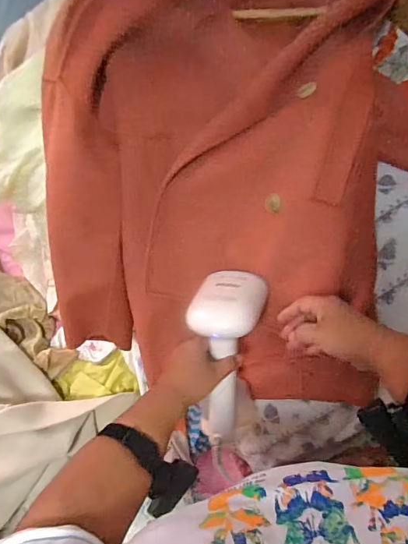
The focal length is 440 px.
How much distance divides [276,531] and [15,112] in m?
0.686

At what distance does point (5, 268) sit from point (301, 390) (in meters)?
0.705

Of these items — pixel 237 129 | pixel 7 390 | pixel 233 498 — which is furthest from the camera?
pixel 7 390

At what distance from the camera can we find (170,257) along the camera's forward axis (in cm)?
67.4

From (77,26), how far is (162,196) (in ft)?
0.754

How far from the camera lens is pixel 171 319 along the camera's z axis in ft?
2.256

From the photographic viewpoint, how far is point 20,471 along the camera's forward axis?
0.780m

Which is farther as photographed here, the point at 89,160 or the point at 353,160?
the point at 89,160

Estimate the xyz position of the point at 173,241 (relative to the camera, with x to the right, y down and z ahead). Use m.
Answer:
(-0.044, -0.038, 0.670)

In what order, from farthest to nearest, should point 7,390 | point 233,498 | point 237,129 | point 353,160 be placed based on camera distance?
point 7,390 → point 237,129 → point 353,160 → point 233,498

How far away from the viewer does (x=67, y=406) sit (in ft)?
2.725

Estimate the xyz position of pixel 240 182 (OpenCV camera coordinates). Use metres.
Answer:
(0.052, -0.116, 0.634)

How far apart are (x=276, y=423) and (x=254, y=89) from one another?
48.9cm

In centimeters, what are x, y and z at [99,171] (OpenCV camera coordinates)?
(-14.6, -13.3, 66.2)

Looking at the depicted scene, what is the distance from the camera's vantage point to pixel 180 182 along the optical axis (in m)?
0.653

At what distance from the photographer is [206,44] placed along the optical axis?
63.4 centimetres

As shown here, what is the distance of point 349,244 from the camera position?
0.586 m

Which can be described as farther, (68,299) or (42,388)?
(42,388)

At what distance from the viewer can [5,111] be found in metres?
0.731

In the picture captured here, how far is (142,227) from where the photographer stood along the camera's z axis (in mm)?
670

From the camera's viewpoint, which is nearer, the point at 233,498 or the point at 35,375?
the point at 233,498

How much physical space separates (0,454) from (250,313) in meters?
0.542

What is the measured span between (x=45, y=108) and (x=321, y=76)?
371 millimetres
